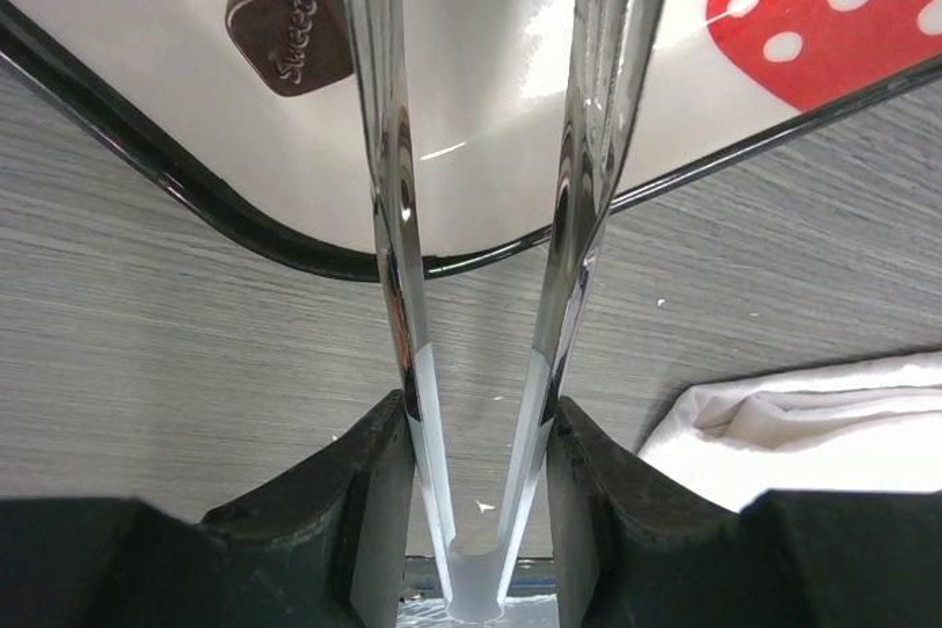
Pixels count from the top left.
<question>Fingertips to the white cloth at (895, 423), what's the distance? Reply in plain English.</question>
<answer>0.192 metres in a straight line.</answer>
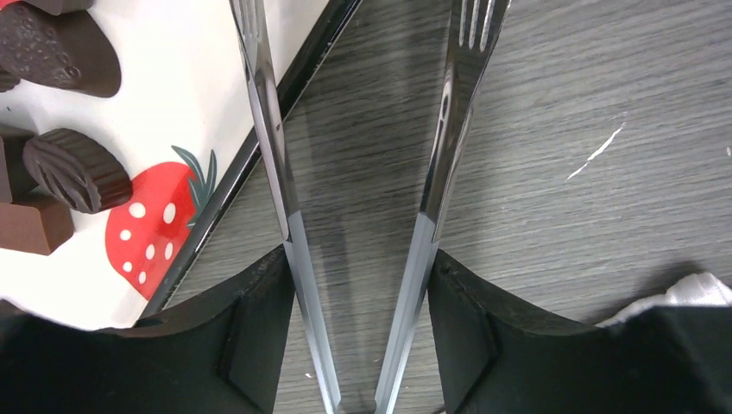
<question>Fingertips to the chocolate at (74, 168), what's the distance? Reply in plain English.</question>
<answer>0.109 metres in a straight line.</answer>
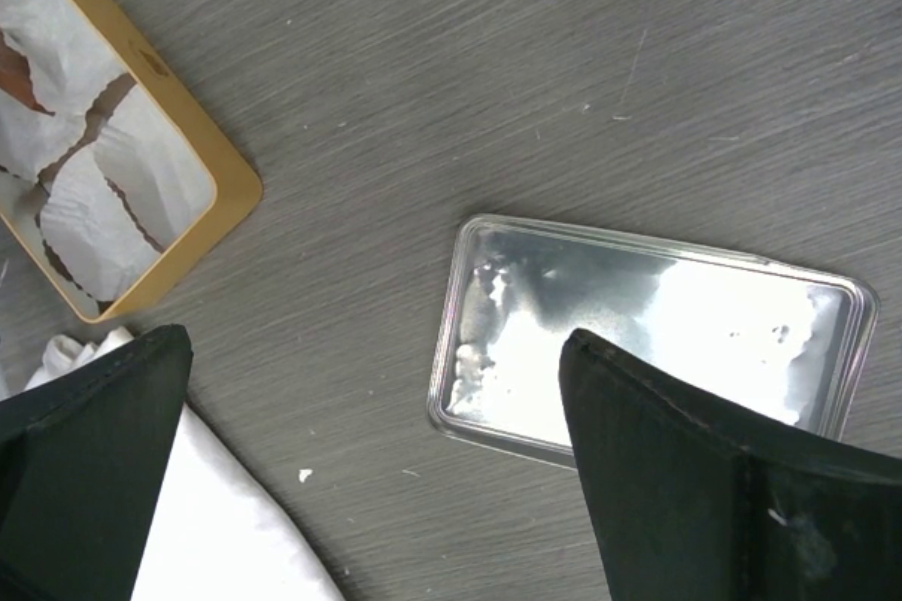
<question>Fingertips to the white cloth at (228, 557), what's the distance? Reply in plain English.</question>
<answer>0.289 metres in a straight line.</answer>
